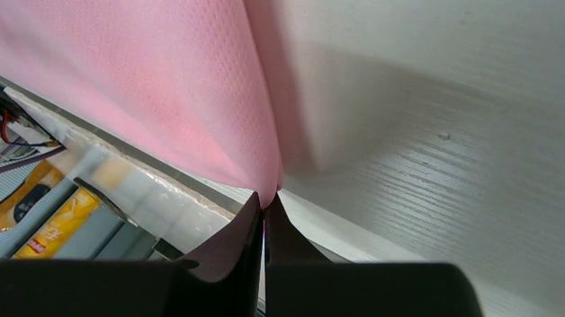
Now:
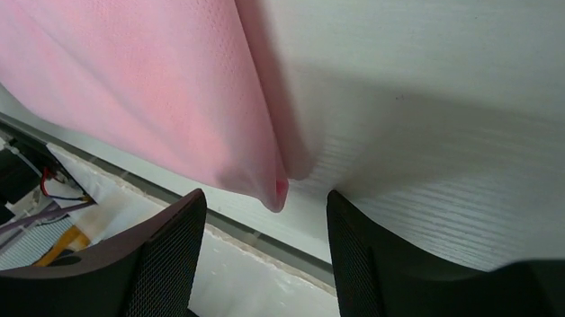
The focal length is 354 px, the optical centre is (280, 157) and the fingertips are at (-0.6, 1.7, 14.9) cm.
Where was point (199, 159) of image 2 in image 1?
[191, 157]
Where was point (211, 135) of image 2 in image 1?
[209, 142]
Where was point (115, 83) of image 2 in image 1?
[79, 60]
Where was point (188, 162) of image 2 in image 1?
[172, 153]
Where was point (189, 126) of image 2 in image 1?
[178, 122]
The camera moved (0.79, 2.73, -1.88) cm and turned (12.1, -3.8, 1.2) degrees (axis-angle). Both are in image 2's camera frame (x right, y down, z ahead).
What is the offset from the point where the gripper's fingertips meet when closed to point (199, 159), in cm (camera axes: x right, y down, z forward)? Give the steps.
In image 1: (191, 157)
Lens distortion: small
With the camera's turn undone = (191, 157) rotated by (-12.1, 3.8, -1.2) degrees = (215, 234)
Disparity in y = 234 - 159 = 75 px
Pixels from centre = 234 - 157 = 77 px
Depth = (focal length * move down - pixels from centre * move ahead) / disparity = (354 * 2.73 - 77 * (-1.88)) / 75 = (966.42 - (-144.76)) / 75 = 1111.18 / 75 = 14.8 cm
Right of the camera = (x - centre x) * depth / focal length = (199 - 280) * 14.8 / 354 = -3.4 cm
Down from the camera = (y - centre y) * depth / focal length = (159 - 157) * 14.8 / 354 = 0.1 cm
From the fingertips = (right, down, depth) - fingertips = (-3.4, 0.1, 14.8) - (-0.6, 1.7, 14.9) = (-2.8, -1.6, -0.1) cm
Is that point where the fingertips would close? maybe
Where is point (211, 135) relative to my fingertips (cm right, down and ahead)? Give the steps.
In image 1: (209, 142)
Lens distortion: small
With the camera's turn undone = (209, 142) rotated by (-12.1, 3.8, -1.2) degrees = (233, 218)
Disparity in y = 218 - 135 = 83 px
Pixels from centre = 218 - 157 = 61 px
Depth = (focal length * move down - pixels from centre * move ahead) / disparity = (354 * 2.73 - 61 * (-1.88)) / 83 = (966.42 - (-114.68)) / 83 = 1081.1 / 83 = 13.0 cm
Right of the camera = (x - centre x) * depth / focal length = (211 - 280) * 13.0 / 354 = -2.5 cm
Down from the camera = (y - centre y) * depth / focal length = (135 - 157) * 13.0 / 354 = -0.8 cm
From the fingertips = (right, down, depth) - fingertips = (-2.5, -0.8, 13.0) - (-0.6, 1.7, 14.9) = (-1.9, -2.5, -1.9) cm
Is that point where the fingertips would close? no
